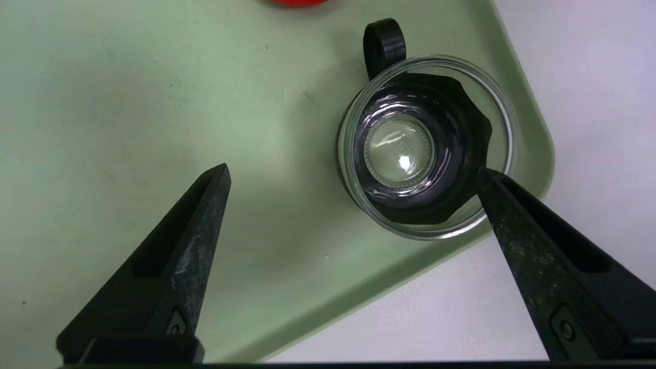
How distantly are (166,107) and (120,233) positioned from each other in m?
0.070

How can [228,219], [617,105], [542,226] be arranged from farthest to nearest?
[617,105] > [228,219] > [542,226]

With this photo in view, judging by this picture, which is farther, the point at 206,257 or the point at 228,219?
the point at 228,219

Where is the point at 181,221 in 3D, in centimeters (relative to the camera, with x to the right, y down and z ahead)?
(-4.0, 1.0, 9.1)

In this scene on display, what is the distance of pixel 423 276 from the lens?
0.634ft

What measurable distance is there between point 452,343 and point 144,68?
0.231m

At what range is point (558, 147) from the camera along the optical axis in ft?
0.645

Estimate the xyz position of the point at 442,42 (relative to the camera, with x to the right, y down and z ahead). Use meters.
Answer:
(0.064, -0.081, 0.183)

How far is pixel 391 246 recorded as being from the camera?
18.8 cm

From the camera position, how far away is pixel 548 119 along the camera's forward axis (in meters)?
0.195

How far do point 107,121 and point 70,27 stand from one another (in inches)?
1.91

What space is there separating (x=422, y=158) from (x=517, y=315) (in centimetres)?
11.5

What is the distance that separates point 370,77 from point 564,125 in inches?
4.84

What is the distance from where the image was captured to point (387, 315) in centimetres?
19.2

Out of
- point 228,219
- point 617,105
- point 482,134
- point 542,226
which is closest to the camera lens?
point 542,226

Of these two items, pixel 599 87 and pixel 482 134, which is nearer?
pixel 482 134

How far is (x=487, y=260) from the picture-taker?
0.645 feet

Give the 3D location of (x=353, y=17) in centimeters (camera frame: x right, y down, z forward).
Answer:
(1.4, -9.1, 17.7)

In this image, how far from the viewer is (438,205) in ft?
0.548

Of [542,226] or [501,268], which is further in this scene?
[501,268]

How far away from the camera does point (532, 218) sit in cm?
9.0

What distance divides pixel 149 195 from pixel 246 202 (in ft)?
0.165

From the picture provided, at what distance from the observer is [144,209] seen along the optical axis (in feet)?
0.567
